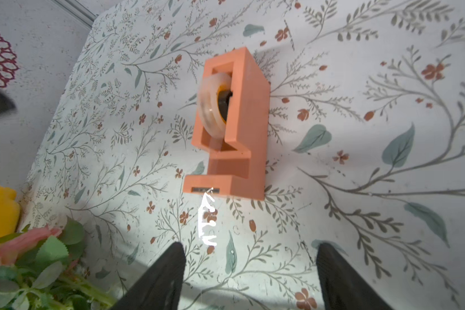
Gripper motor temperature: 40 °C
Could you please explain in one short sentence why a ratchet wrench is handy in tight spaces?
It can turn a bolt with short back-and-forth strokes without being lifted off and repositioned.
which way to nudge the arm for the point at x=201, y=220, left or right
left
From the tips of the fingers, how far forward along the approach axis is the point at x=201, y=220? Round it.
approximately 0.08 m
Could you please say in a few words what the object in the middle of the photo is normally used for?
Holding and cutting sticky tape
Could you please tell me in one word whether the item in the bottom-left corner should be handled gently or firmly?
Gently
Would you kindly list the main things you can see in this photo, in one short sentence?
There is an orange tape dispenser, a patterned tablecloth, some leafy greenery, a yellow object at the left edge and two dark gripper fingers.
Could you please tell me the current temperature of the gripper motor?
40 °C
